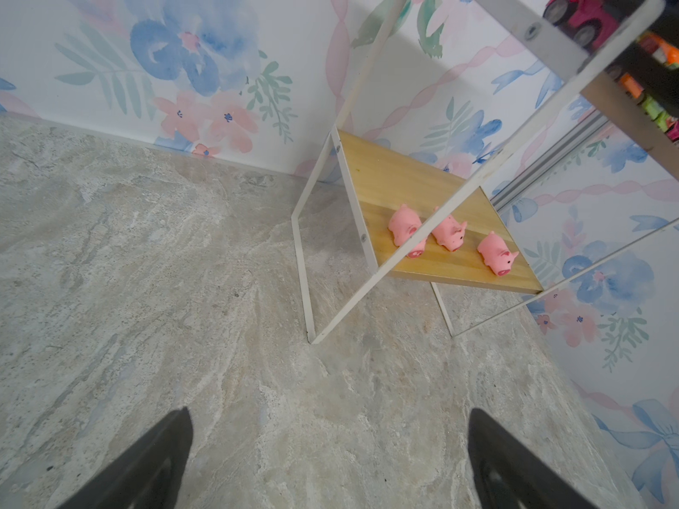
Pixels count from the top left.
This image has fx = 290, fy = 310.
Could you figure out which of point (492,372) and point (8,482) is farther away?

I think point (492,372).

I want to know how far point (93,303) is from point (8,482).

It's about 135 mm.

How far is point (409,350) located from point (492,372)?

It comes to 186 mm.

Estimate how far from the lens point (409,350) is.

Point (409,350) sits about 445 mm away.

Please tell me the depth of point (551,264) as seen from the camera.

It's roughly 745 mm from the lens.

Please tell me the depth of point (299,154) as seen from the camera.

Roughly 530 mm.

What depth would a depth sensor at the camera report for point (212,161)?

Close to 450 mm.

What distance is point (93,303) from the camera at?

Around 271 mm.

